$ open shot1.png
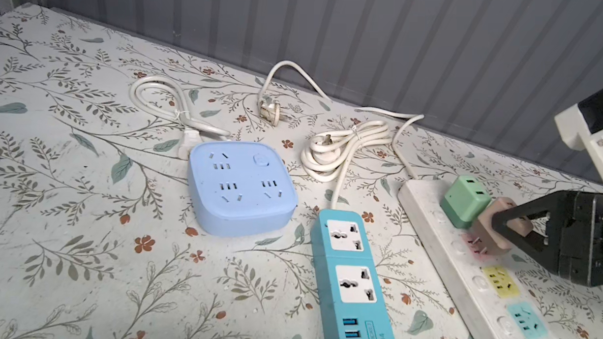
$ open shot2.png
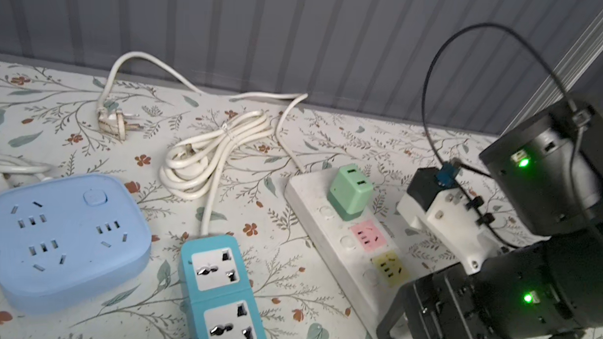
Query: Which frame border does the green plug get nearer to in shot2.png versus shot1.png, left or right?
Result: Left
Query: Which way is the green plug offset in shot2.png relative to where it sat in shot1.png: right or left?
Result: Left
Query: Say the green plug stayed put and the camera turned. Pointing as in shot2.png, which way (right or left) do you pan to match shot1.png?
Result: Left
